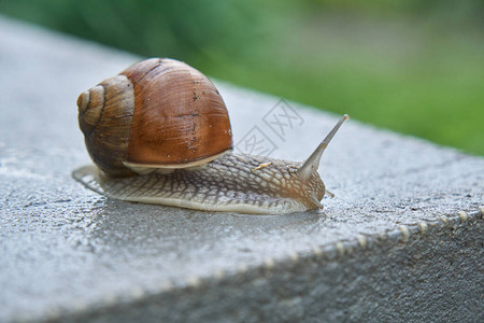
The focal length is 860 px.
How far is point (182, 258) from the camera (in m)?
0.176
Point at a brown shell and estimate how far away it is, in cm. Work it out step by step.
Position in the image: (154, 118)
Endpoints: (80, 123), (227, 114)
Size in the image = √((227 − 80)² + (123 − 114)²) = 147 px
Physical size ≈ 3.6 cm
Distance = focal length × physical size / size in the image = 860 × 3.6 / 147 = 21.1 cm
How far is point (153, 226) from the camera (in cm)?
19.4
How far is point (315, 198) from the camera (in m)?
0.205
